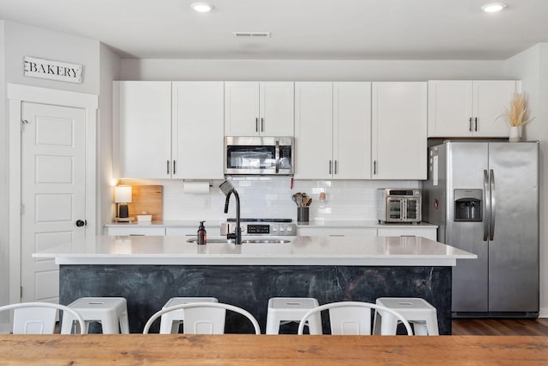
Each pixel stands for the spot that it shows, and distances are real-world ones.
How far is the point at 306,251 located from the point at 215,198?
8.37 ft

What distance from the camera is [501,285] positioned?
4.24 meters

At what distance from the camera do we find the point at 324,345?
150 centimetres

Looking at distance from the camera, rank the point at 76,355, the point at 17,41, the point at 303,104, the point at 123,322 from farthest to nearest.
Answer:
1. the point at 303,104
2. the point at 17,41
3. the point at 123,322
4. the point at 76,355

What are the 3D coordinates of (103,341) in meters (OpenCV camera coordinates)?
(-0.58, 0.54, 1.53)

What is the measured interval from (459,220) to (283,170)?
180 centimetres

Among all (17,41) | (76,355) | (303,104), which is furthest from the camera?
(303,104)

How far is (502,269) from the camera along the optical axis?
425cm

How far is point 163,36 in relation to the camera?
14.0 ft

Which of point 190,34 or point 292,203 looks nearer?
point 190,34

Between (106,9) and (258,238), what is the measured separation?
2.25m

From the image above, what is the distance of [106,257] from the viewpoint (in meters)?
2.58

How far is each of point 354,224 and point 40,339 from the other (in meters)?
3.58

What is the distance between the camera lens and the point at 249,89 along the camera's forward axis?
473cm

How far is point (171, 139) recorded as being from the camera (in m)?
4.74

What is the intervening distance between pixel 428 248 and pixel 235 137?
2510 mm

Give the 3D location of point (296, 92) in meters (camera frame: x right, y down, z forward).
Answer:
(0.24, -0.96, 4.74)

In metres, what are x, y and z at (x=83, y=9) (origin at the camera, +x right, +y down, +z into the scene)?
(-1.54, -1.40, 3.60)

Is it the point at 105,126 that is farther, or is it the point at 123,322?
the point at 105,126

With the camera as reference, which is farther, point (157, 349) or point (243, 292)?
point (243, 292)

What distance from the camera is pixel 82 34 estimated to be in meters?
4.23

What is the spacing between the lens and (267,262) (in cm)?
270

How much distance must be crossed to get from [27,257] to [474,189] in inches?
164
